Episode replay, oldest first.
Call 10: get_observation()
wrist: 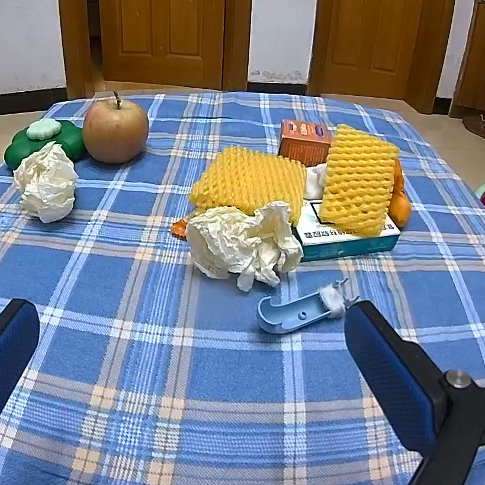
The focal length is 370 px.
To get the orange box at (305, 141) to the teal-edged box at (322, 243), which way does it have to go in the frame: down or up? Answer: down
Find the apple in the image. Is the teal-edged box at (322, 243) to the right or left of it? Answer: right
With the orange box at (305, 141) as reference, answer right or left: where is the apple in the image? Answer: left
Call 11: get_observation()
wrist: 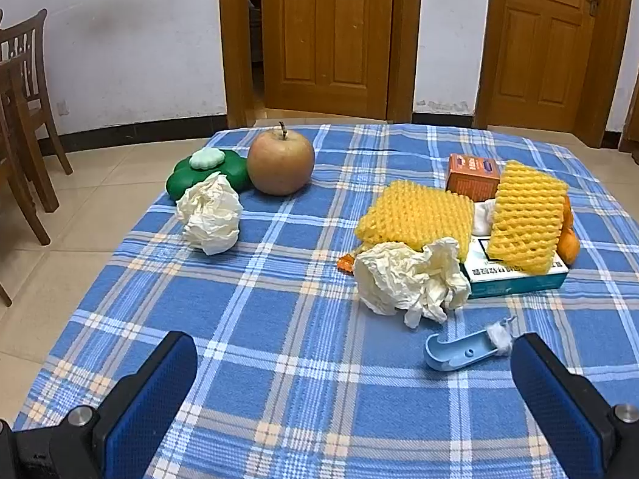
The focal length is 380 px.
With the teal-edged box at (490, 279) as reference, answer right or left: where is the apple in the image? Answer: left
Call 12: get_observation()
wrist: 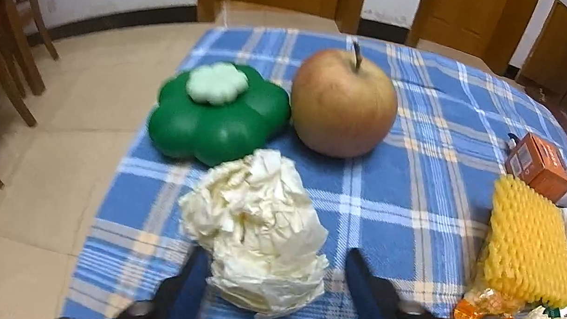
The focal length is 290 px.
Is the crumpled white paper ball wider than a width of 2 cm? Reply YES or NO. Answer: YES
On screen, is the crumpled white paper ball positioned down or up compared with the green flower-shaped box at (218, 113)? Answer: down
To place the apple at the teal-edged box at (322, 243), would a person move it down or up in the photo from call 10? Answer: down
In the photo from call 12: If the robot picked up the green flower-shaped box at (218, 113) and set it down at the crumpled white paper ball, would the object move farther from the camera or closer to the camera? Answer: closer
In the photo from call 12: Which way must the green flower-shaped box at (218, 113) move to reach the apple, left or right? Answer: right
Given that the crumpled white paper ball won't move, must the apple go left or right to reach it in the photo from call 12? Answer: left
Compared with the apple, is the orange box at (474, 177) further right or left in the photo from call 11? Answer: right
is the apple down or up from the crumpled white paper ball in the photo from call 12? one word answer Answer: up
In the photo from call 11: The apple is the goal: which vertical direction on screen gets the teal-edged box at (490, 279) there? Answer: up
